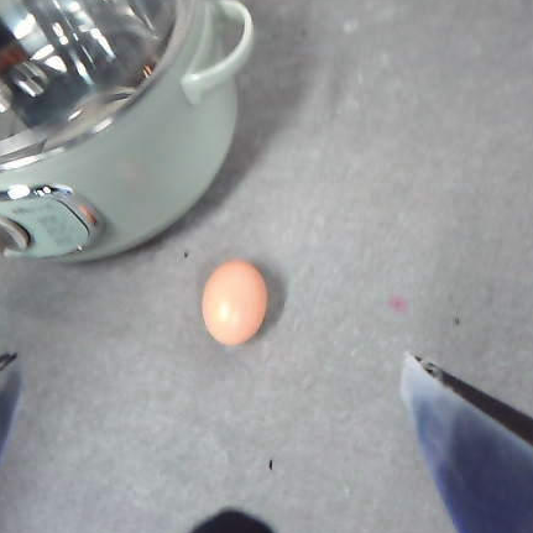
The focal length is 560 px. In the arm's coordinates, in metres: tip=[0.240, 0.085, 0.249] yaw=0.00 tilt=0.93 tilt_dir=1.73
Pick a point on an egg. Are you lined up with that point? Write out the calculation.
Egg: pixel (233, 302)
Spot straight below the gripper: (303, 506)
Error right in the picture ≈ -0.034 m
Error up in the picture ≈ 0.117 m
Picture right, in the arm's axes = (cos(yaw), sin(yaw)) = (cos(0.00), sin(0.00)) = (1.000, 0.000)
Picture up, in the arm's axes = (-sin(yaw), cos(yaw)) = (0.000, 1.000)
Move = error right × picture right + error up × picture up = -0.034 × (1.000, 0.000) + 0.117 × (0.000, 1.000) = (-0.034, 0.117) m
Goal = tip + move = (0.240, 0.085) + (-0.034, 0.117) = (0.206, 0.202) m
Length of the move = √((-0.034)² + 0.117²) = 0.122 m
Lined up (within 0.02 m)? 0.122 ≥ 0.02, so no
